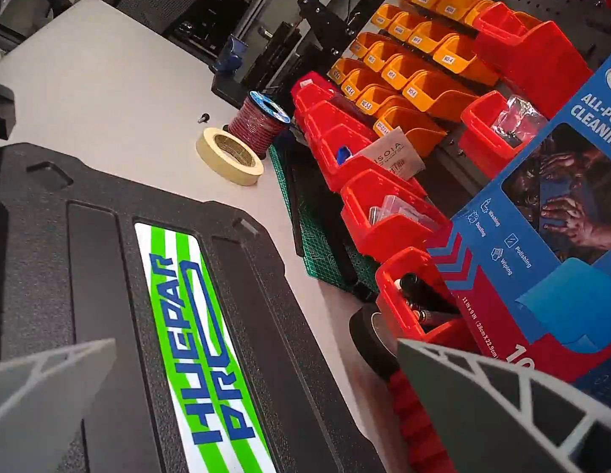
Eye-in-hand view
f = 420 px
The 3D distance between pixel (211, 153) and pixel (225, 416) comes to 0.478 m.
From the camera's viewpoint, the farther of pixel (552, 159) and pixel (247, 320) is pixel (552, 159).
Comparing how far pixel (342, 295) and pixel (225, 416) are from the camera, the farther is pixel (342, 295).
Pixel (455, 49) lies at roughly 0.675 m from the camera.
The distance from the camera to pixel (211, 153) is 0.607 m.
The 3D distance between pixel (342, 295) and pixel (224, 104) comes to 0.511 m.
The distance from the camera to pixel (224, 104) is 0.868 m.
